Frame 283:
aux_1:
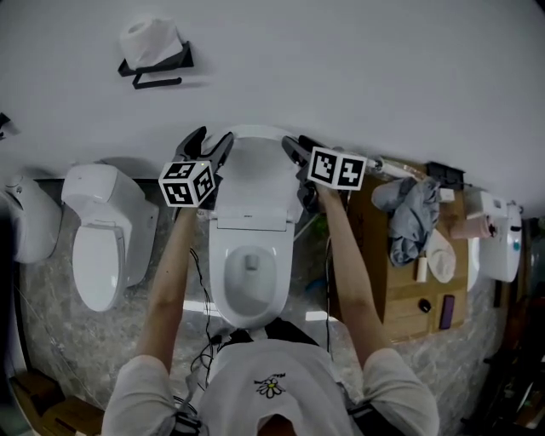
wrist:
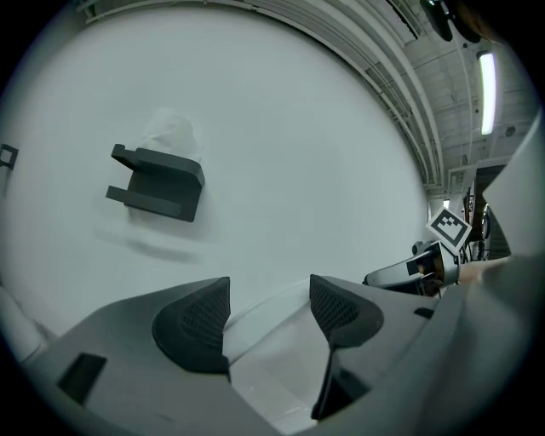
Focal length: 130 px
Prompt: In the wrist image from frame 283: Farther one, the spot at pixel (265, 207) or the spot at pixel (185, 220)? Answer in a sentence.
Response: Of the two, the spot at pixel (265, 207) and the spot at pixel (185, 220), the farther is the spot at pixel (265, 207).

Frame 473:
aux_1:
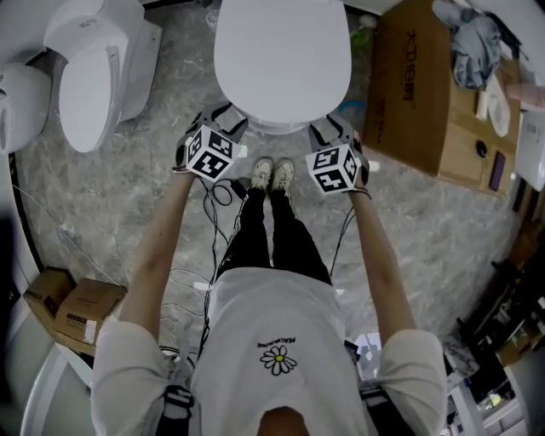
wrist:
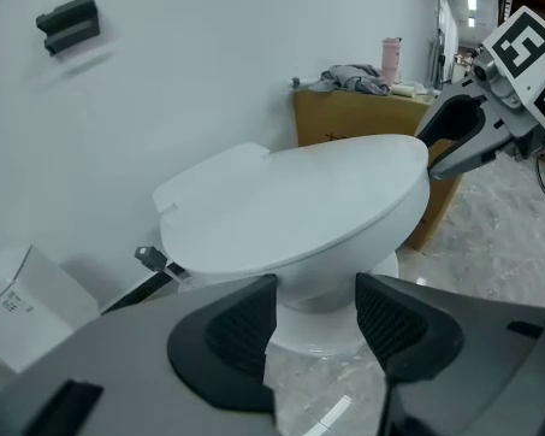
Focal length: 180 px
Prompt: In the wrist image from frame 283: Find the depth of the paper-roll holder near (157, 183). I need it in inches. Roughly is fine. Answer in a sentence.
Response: Seen from the camera, the paper-roll holder near (157, 183) lies at a depth of 9 inches.

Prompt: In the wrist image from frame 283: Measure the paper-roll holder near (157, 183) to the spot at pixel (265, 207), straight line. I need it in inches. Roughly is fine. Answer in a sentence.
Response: The paper-roll holder near (157, 183) and the spot at pixel (265, 207) sit about 10 inches from each other.

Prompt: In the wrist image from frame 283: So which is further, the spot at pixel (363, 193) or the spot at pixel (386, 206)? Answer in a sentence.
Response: Between the spot at pixel (363, 193) and the spot at pixel (386, 206), the more distant from the lens is the spot at pixel (386, 206).

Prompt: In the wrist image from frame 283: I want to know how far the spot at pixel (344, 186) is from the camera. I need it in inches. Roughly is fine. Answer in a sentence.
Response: The photo places the spot at pixel (344, 186) at a depth of 17 inches.

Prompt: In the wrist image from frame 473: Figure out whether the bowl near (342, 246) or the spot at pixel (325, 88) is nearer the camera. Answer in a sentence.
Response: Out of the spot at pixel (325, 88) and the bowl near (342, 246), closest to the camera is the bowl near (342, 246).

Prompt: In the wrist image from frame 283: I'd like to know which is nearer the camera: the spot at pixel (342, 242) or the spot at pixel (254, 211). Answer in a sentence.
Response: Checking the spot at pixel (342, 242) against the spot at pixel (254, 211), the one with less depth is the spot at pixel (254, 211).

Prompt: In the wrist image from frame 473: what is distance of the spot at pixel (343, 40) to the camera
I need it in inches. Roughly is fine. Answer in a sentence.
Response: The camera is separated from the spot at pixel (343, 40) by 29 inches.

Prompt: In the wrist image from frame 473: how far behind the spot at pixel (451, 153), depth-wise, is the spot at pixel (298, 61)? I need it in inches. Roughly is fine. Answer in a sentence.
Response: Subtracting the depth of the spot at pixel (451, 153) from that of the spot at pixel (298, 61) gives 23 inches.

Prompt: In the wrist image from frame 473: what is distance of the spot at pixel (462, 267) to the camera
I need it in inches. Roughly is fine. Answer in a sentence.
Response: The photo places the spot at pixel (462, 267) at a depth of 23 inches.

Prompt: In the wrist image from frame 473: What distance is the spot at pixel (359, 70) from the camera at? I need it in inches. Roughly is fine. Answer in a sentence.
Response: The camera is separated from the spot at pixel (359, 70) by 20 inches.

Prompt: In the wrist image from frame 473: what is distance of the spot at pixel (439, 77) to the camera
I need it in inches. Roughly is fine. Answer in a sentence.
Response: Looking through the camera, the spot at pixel (439, 77) is about 67 inches away.

